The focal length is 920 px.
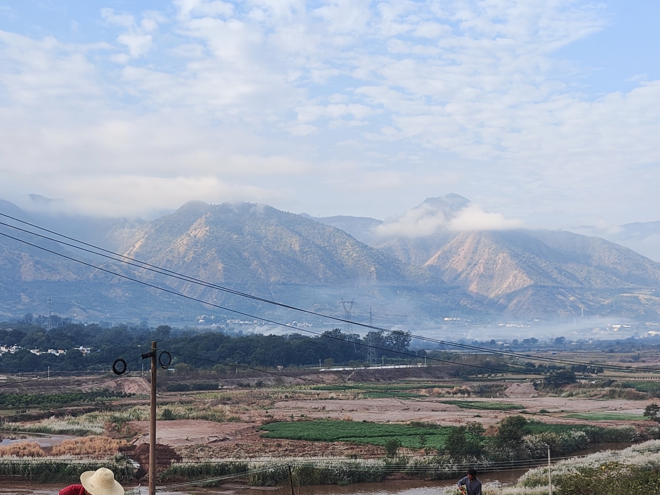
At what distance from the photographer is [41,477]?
132 ft

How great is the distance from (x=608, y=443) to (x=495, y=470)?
52.8ft

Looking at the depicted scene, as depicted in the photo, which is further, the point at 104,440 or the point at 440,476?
the point at 104,440

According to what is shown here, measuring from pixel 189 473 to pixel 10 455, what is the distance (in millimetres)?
10202

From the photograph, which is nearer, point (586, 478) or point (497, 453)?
point (586, 478)

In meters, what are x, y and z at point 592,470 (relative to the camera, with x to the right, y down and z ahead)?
(9.03, 7.78, 33.08)

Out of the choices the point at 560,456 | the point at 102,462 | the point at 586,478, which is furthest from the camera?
the point at 560,456

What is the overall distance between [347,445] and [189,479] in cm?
1512

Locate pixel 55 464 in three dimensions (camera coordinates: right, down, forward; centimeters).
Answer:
(-1289, 1018, 4177)

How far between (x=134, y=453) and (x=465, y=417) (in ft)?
110

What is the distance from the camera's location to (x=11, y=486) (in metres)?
37.9

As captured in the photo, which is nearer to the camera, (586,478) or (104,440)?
(586,478)

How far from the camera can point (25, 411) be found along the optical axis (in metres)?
73.3

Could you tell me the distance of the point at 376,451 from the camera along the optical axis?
51944 mm

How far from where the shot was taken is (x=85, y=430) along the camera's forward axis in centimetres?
6176

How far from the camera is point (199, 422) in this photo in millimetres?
68164

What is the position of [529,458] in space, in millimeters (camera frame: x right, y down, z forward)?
(10352, 11136, 49613)

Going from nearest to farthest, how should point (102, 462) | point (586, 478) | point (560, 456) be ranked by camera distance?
point (586, 478), point (102, 462), point (560, 456)

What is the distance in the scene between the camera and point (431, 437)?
193ft

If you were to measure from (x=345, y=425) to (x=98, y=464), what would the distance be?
2719 centimetres

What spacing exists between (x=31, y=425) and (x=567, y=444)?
119 ft

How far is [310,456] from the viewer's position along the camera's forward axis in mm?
48318

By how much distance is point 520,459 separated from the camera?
48825 mm
